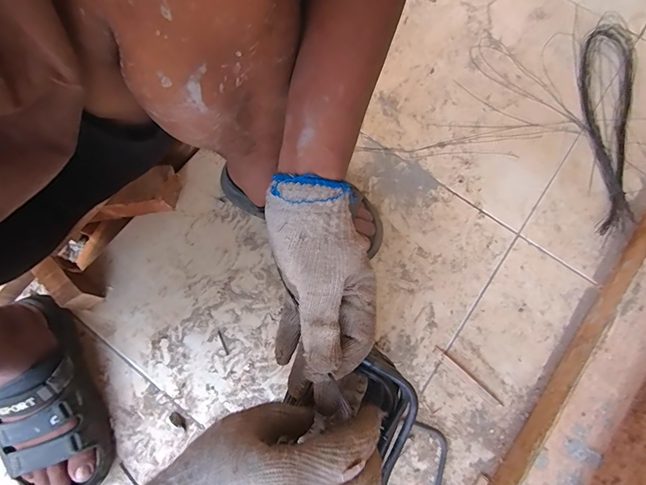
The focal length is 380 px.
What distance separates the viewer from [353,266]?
25.9 cm

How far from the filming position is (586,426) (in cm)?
45.3

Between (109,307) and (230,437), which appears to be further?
(109,307)

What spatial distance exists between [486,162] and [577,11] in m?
0.380

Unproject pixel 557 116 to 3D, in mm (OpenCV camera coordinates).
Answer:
(405, -218, 649)

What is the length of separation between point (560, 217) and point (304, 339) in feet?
1.744

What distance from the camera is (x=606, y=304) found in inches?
20.73

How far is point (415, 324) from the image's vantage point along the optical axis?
0.550 metres

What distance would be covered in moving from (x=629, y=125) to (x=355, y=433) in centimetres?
69.2

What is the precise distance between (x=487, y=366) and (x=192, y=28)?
538 mm

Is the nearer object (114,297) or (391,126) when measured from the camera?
(114,297)

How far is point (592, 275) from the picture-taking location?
578 millimetres

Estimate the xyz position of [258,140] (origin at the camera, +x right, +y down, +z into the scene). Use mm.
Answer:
(-61, -97, 356)

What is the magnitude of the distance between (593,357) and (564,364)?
1.55 inches

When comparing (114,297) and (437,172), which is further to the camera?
(437,172)

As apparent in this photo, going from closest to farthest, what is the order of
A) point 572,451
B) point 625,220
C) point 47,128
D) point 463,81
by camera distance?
point 47,128, point 572,451, point 625,220, point 463,81

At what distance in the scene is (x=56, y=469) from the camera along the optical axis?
45.5 centimetres

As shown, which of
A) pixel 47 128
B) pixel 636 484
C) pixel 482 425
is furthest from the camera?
pixel 482 425

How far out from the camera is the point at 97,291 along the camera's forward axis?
544 millimetres

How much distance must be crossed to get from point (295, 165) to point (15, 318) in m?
0.425

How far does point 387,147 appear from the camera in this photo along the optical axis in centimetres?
63.3

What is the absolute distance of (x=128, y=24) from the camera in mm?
181

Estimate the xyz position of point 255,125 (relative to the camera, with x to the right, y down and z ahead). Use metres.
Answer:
(-0.057, -0.099, 0.317)
